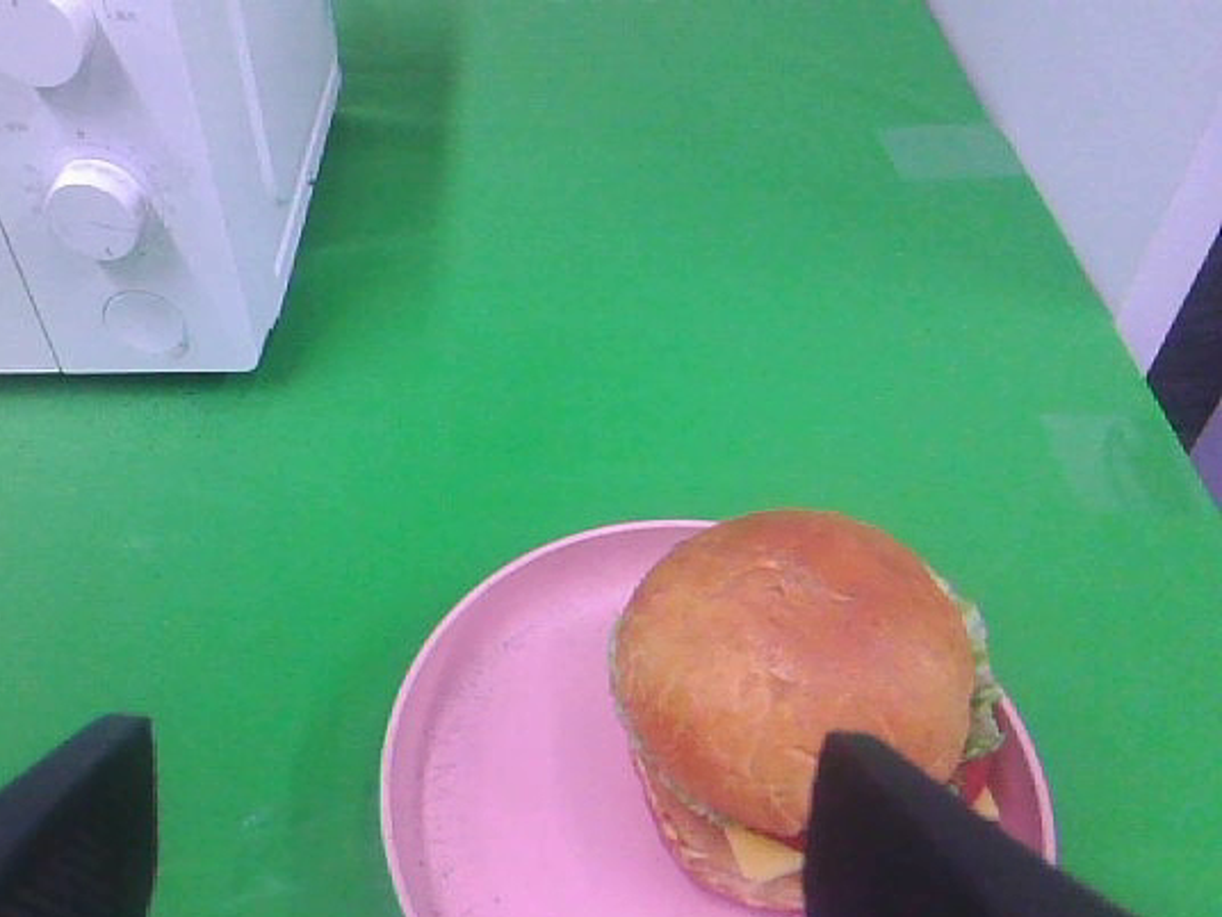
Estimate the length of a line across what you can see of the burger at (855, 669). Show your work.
Physical size ≈ 11.2 cm
Opposite edges: (642, 774), (976, 610)
Size in pixels = sqrt((976 - 642)^2 + (774 - 610)^2) = 372 px
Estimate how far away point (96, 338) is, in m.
0.519
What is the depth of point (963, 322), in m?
0.555
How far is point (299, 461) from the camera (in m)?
0.508
